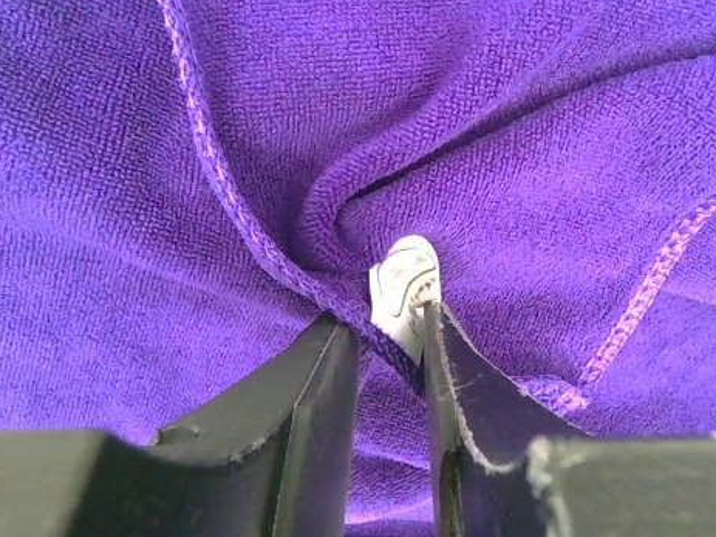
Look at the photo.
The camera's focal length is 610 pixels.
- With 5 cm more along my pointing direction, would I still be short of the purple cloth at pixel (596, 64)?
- no
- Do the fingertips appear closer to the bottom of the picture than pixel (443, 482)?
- no
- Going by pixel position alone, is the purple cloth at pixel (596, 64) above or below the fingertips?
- above
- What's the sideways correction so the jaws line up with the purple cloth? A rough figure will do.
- right by 5 cm
